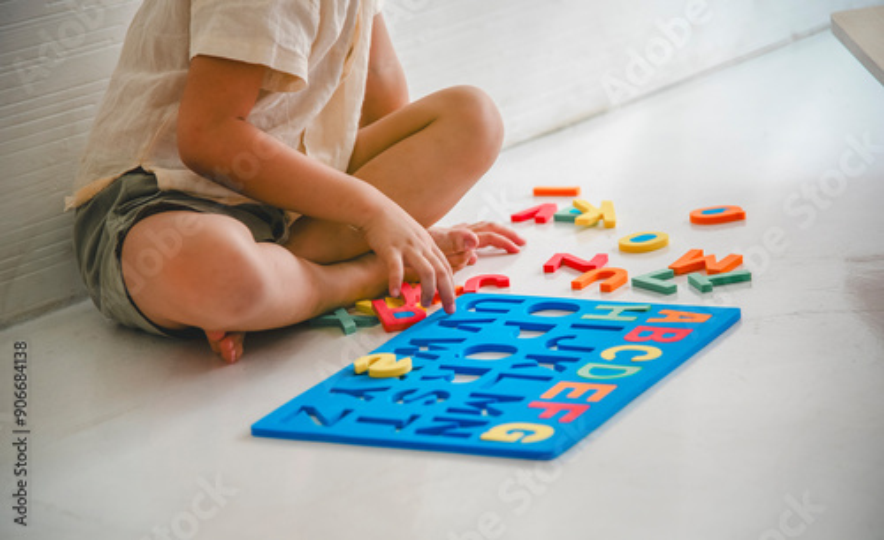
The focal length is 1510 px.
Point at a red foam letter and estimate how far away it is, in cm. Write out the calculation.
Location: (658, 333)
Endpoints: (623, 337), (692, 330)
Apparent span = sqrt((692 - 623)^2 + (337 - 330)^2) = 69 px
True span: about 5.3 cm
Distance from the camera = focal length * true span / apparent span = 1510 * 5.3 / 69 = 116.0 cm
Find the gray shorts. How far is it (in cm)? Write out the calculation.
Location: (124, 216)
Endpoints: (76, 259), (283, 211)
Apparent span = sqrt((283 - 76)^2 + (259 - 211)^2) = 212 px
True span: about 17.8 cm
Distance from the camera = focal length * true span / apparent span = 1510 * 17.8 / 212 = 126.8 cm
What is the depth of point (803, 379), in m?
1.066
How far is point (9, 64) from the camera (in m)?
1.365
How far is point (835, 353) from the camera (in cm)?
109.6
